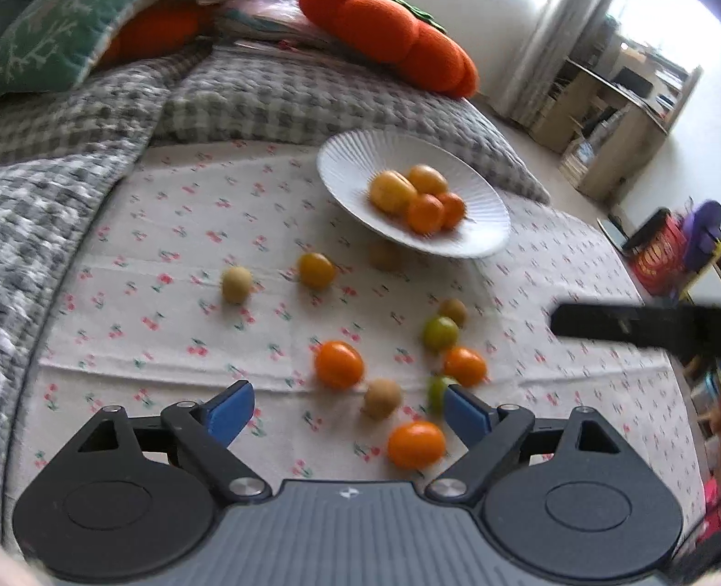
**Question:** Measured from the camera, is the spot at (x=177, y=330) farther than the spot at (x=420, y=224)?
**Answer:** No

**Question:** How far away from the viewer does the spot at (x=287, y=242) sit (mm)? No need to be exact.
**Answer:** Roughly 296 mm

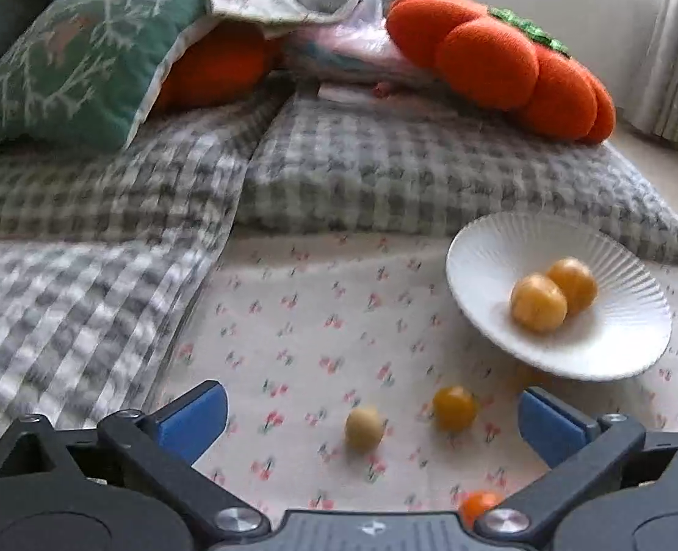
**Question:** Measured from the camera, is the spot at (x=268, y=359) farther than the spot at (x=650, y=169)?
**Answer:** No

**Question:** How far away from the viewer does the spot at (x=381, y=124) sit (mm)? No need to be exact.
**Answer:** Roughly 522 mm

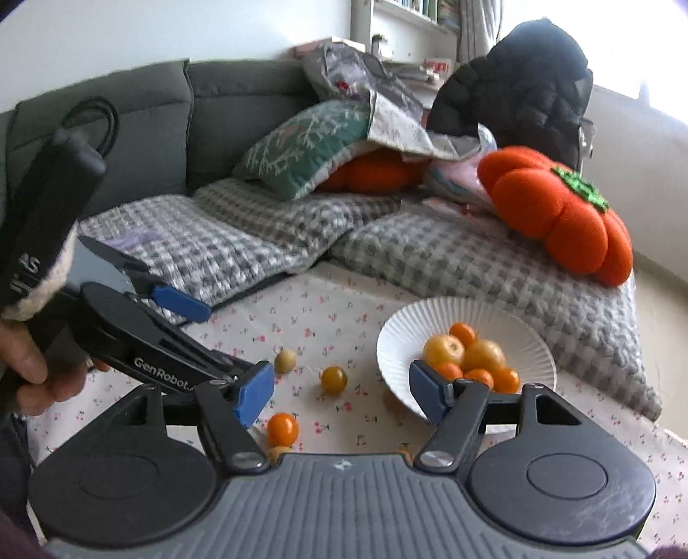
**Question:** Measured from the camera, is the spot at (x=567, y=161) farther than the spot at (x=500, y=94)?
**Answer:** No

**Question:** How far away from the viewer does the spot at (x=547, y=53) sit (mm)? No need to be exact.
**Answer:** Roughly 818 mm

